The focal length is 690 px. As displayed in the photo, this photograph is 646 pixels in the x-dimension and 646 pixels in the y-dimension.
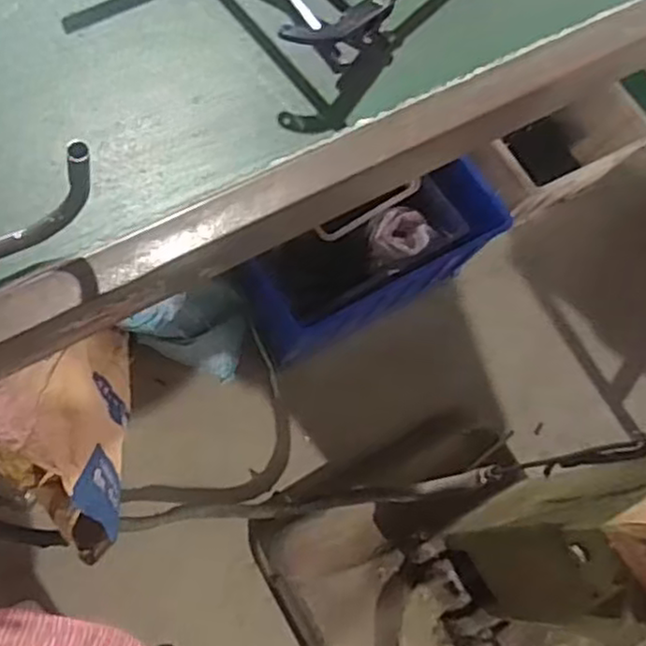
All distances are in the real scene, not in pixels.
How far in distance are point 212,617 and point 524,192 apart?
1.055 meters

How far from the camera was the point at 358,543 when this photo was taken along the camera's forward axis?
1330 millimetres

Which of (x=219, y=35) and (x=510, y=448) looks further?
(x=510, y=448)

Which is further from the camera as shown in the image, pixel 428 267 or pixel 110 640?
pixel 428 267

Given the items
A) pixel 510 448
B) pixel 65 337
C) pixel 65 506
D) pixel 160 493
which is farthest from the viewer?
pixel 510 448

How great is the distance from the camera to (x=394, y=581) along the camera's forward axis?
1310 millimetres

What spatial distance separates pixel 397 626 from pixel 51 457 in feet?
2.287

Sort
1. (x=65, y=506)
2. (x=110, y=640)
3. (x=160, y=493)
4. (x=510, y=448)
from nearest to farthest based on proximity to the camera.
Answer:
(x=110, y=640) → (x=65, y=506) → (x=160, y=493) → (x=510, y=448)

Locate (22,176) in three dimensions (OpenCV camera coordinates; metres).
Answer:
(-0.313, -0.152, 0.675)

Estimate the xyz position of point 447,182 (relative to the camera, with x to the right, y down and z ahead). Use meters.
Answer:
(0.235, -0.280, 1.413)

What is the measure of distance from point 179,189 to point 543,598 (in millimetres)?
790

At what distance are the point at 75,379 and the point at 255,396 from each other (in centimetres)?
46.9

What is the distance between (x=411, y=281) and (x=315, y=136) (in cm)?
74.1

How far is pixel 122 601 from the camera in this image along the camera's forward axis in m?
1.247

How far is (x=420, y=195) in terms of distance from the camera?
143.0 centimetres

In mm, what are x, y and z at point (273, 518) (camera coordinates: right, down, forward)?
(-102, 371, 1343)

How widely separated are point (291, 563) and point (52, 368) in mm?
593

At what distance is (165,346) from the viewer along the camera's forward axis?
1.371 meters

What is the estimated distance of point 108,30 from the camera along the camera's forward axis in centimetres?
76.0

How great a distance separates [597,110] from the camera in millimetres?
1613

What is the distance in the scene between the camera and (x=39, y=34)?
740mm

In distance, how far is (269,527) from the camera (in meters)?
1.343

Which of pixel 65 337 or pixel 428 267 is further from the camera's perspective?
pixel 428 267
